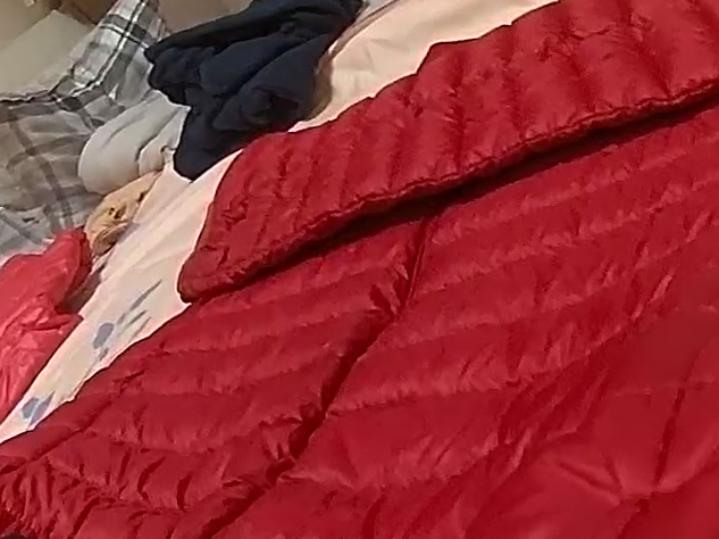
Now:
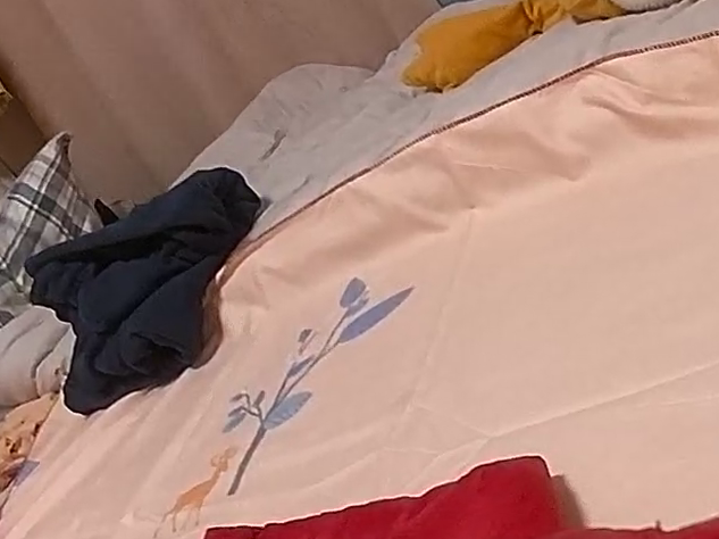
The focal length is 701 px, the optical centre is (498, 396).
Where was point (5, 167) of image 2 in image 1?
[82, 15]
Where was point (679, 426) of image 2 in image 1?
hidden
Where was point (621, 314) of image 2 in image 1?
hidden
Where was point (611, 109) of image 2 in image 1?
out of view
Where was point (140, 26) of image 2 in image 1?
out of view
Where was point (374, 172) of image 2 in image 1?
out of view
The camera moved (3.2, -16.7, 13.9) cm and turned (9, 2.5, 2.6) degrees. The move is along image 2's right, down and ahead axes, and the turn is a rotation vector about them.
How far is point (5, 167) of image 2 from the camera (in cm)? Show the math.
Match in image 1: (82, 15)
Lens distortion: too large to triangulate
Estimated depth ≈ 140.6 cm
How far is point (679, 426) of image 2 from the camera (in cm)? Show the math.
Match in image 1: hidden, so can't triangulate
Estimated depth ≈ 27.2 cm
